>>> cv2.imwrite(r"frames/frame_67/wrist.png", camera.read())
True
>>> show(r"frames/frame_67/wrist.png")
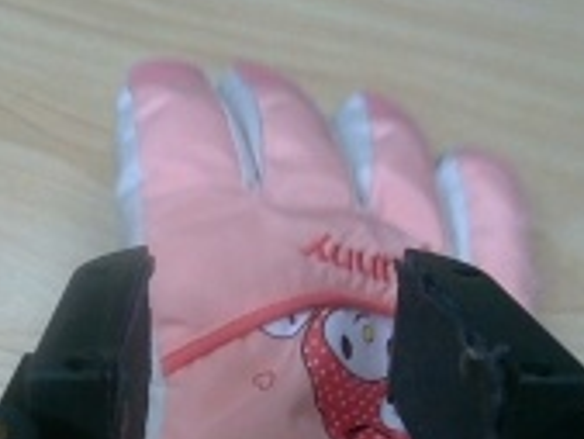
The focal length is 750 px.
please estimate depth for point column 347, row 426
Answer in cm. about 14 centimeters
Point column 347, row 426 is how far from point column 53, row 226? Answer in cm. about 12 centimeters
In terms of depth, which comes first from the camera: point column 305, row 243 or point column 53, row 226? point column 305, row 243
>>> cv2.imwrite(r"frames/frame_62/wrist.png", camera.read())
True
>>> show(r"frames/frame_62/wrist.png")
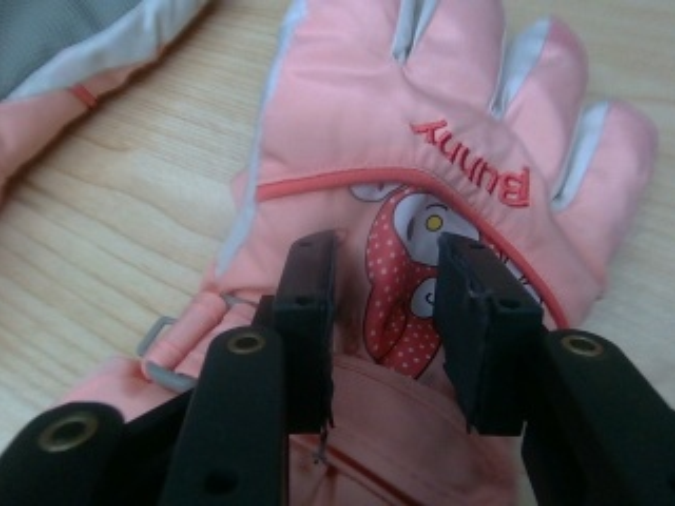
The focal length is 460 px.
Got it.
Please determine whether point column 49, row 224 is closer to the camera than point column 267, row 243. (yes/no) no
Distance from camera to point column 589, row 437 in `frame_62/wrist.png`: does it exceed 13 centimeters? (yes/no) no
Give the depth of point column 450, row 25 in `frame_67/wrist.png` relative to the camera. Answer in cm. about 27 centimeters
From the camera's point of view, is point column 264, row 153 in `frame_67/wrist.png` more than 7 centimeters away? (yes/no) yes
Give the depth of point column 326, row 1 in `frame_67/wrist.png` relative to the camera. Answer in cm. about 28 centimeters
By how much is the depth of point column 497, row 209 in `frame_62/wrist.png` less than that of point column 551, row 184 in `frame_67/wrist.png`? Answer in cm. 13 centimeters
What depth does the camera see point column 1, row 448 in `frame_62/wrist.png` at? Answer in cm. about 12 centimeters
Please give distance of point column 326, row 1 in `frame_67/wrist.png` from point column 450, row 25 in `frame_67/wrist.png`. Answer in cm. about 4 centimeters
